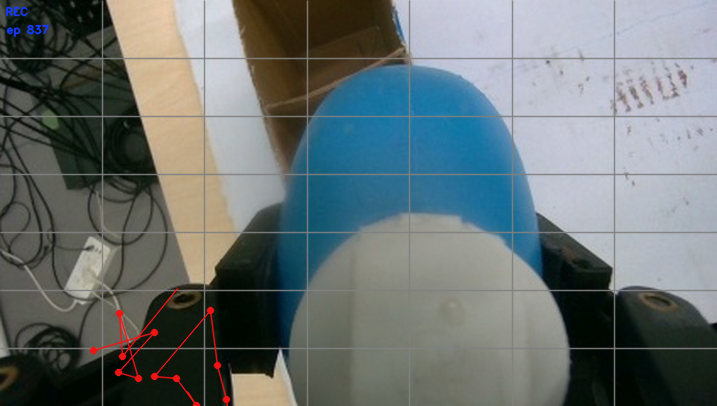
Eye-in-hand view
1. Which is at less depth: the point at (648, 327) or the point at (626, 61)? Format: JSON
{"estimate": "point at (648, 327)"}
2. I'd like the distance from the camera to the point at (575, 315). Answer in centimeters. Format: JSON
{"estimate_cm": 7.4}
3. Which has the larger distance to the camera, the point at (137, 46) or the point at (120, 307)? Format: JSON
{"estimate": "point at (120, 307)"}
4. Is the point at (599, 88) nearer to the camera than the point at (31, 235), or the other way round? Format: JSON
{"estimate": "point at (599, 88)"}
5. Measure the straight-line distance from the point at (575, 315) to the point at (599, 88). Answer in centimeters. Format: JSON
{"estimate_cm": 37.4}
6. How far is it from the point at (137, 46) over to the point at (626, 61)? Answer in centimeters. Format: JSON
{"estimate_cm": 54.4}
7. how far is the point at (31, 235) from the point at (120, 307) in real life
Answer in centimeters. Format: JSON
{"estimate_cm": 40.9}
